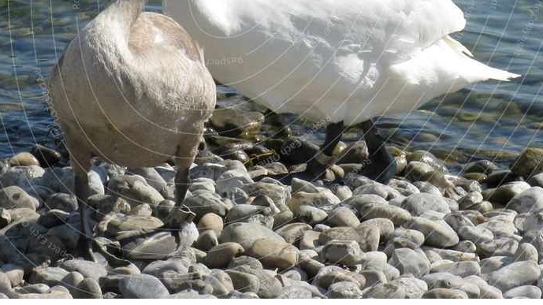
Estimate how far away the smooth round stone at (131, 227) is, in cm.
541.0
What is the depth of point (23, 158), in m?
6.355
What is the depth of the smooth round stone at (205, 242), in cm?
531.2
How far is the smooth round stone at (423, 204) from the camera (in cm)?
578.1
